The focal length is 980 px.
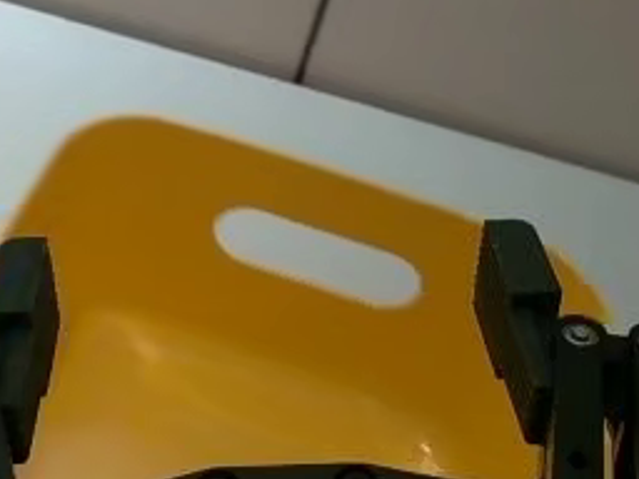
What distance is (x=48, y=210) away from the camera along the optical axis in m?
0.335

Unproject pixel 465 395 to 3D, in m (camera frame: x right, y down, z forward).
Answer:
(0.058, 0.062, 0.407)

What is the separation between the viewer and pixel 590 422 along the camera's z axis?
0.150 meters

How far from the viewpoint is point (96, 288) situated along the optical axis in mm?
405

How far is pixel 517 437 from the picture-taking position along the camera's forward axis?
0.394 metres

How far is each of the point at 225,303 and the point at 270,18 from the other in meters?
0.183

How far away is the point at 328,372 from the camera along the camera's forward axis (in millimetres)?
422

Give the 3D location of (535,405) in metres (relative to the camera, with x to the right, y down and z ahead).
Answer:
(0.033, 0.026, 0.159)

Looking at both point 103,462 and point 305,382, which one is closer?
point 103,462

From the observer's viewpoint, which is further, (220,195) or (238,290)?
(238,290)

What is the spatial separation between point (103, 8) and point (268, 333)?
0.224 meters

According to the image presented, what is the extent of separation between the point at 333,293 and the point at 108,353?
101 mm

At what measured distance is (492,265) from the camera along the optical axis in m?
0.178

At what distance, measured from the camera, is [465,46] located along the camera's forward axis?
512mm

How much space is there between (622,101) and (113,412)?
304mm

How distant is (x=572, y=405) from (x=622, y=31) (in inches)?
14.66

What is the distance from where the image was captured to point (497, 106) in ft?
1.774

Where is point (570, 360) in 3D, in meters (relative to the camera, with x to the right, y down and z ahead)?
(0.039, 0.019, 0.158)

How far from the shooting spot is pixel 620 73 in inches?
19.93

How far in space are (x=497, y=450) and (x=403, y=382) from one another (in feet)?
0.148

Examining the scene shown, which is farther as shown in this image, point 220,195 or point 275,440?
point 275,440
